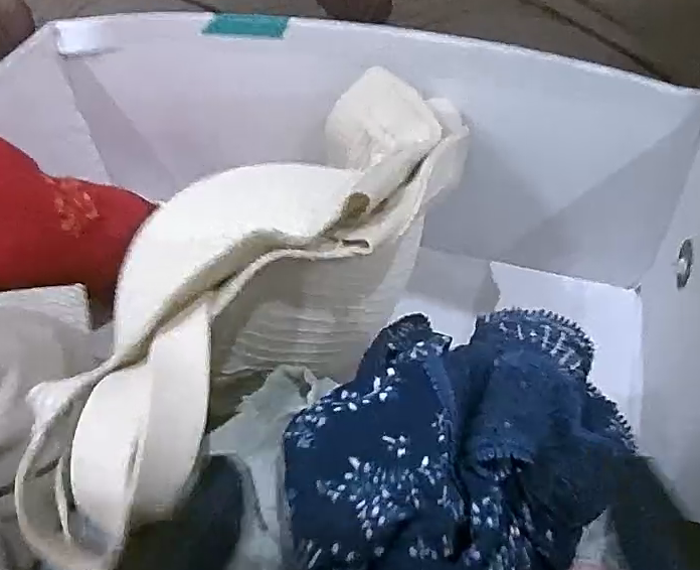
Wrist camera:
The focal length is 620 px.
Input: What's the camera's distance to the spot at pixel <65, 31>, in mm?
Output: Around 251mm
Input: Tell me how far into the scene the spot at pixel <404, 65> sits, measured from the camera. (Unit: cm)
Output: Around 21.9cm
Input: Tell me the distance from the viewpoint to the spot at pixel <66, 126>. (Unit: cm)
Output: Around 27.9cm
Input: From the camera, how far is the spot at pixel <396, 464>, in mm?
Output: Around 112mm
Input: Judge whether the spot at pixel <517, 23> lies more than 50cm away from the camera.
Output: No
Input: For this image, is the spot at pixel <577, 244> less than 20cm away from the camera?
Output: No
